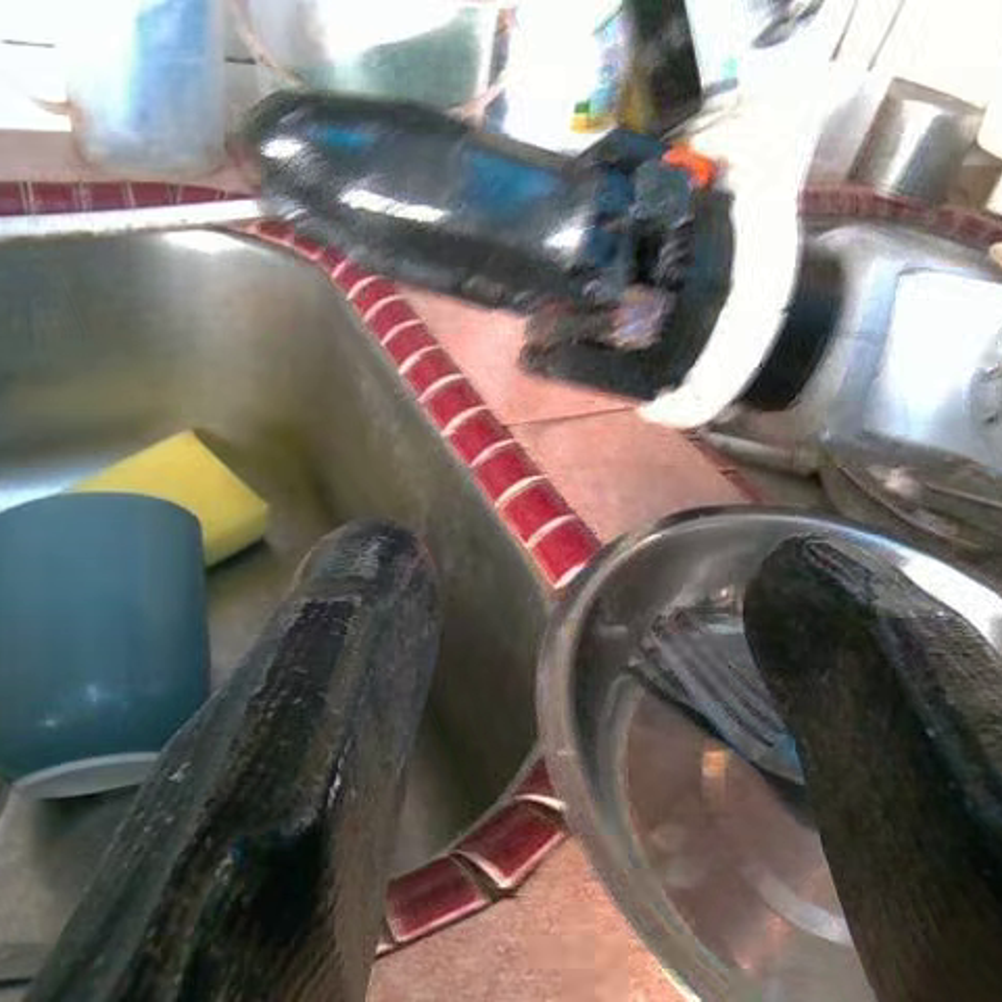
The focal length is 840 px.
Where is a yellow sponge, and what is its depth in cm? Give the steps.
Location: (195, 483)
Edge pixels: (129, 459), (263, 535)
Size in pixels = √((263 − 129)² + (535 − 459)²) = 154 px
Real size ≈ 7.3 cm
Distance = focal length × real size / size in pixels = 840 × 7.3 / 154 = 39.8 cm
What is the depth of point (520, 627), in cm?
25.5
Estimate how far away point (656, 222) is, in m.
0.175
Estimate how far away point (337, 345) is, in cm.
35.4
